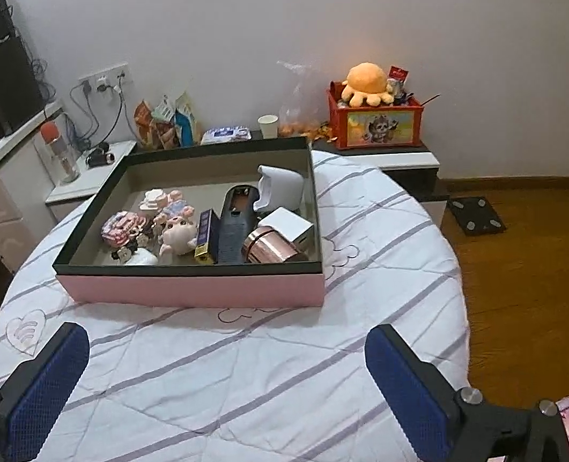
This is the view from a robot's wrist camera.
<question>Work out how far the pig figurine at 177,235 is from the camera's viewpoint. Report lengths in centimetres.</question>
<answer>about 34.4 centimetres</answer>
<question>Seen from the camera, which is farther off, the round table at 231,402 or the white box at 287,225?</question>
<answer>the white box</answer>
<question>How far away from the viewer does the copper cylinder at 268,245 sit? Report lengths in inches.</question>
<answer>about 12.1 inches</answer>
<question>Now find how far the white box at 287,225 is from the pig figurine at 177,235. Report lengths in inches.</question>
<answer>about 4.7 inches</answer>
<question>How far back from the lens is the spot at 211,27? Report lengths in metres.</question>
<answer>about 1.035 metres</answer>
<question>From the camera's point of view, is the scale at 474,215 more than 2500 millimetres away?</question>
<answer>no</answer>
